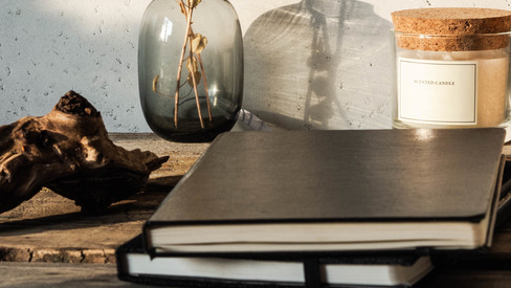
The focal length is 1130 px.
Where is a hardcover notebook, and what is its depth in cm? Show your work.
Pixel: (334, 194)
Opposite edges: (146, 222), (501, 175)
Size in the image = √((501 − 146)² + (222 − 175)²) = 358 px
Real size ≈ 20.4 cm
Depth = focal length × real size / size in the image = 1130 × 20.4 / 358 = 64.4 cm
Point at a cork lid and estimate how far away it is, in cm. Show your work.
Pixel: (451, 28)
Opposite edges: (394, 28), (510, 27)
Size in the image = √((510 − 394)² + (28 − 27)²) = 116 px
Real size ≈ 8.5 cm
Depth = focal length × real size / size in the image = 1130 × 8.5 / 116 = 82.8 cm
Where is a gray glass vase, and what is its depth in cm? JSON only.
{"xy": [186, 74], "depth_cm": 89.7}
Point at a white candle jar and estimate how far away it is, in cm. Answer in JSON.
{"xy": [453, 68], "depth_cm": 81.5}
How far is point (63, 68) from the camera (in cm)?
96.7
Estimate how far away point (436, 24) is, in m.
0.813
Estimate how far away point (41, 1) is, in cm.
95.8
